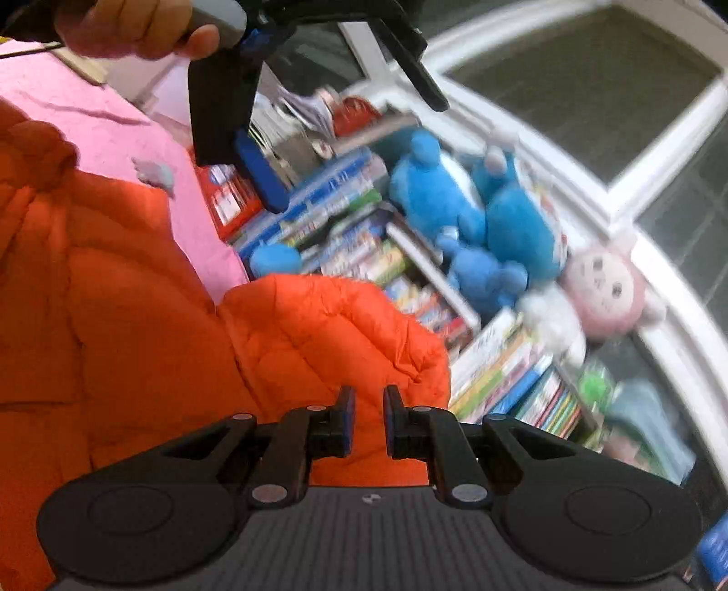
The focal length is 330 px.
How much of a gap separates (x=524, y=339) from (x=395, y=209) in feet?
0.866

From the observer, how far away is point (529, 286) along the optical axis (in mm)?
457

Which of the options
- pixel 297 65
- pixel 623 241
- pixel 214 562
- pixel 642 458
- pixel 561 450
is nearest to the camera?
pixel 214 562

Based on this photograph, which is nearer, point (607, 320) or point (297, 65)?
point (607, 320)

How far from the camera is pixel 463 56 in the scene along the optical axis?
0.758 metres

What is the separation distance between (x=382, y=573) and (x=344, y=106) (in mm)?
681

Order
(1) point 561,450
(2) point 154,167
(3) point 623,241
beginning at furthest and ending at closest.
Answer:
(3) point 623,241 → (2) point 154,167 → (1) point 561,450

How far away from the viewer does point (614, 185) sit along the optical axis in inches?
19.93

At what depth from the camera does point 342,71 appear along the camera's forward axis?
76.1 centimetres

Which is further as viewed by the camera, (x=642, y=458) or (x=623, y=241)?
(x=623, y=241)

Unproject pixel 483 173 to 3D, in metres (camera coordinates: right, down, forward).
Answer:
(0.174, -0.215, 0.476)

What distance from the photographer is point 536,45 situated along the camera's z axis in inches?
30.41

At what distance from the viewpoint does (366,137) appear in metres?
0.506

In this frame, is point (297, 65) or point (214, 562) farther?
point (297, 65)

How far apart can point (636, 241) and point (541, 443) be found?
1.920ft

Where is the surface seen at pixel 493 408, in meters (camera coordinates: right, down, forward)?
(0.159, 0.125, 0.413)

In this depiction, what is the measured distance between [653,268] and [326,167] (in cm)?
60.3

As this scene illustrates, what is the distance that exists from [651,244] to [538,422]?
0.417m

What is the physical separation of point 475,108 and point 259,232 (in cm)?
57.5

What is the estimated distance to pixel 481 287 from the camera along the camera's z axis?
442mm

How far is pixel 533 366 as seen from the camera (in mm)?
413

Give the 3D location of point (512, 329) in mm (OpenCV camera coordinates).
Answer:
(191, 22, 436)

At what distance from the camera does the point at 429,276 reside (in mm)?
450
